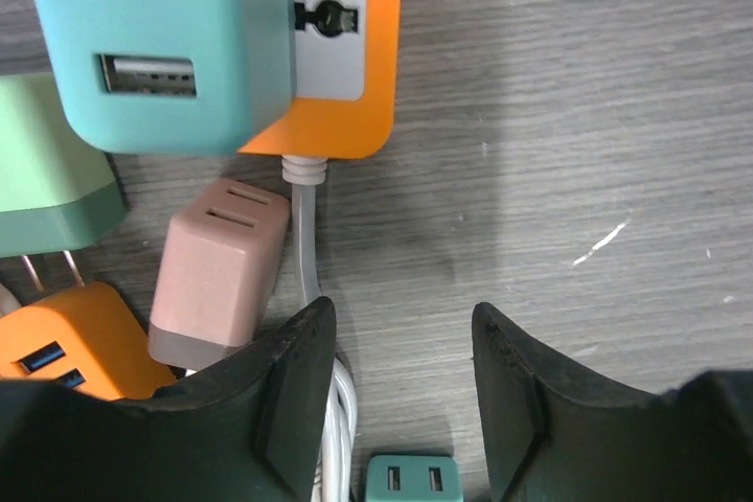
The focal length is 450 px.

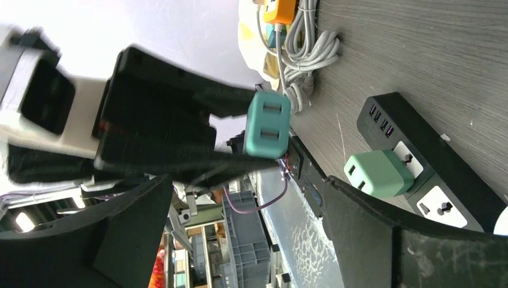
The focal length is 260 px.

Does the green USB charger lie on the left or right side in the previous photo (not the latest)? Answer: Left.
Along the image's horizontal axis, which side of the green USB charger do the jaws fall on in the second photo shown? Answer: Left.
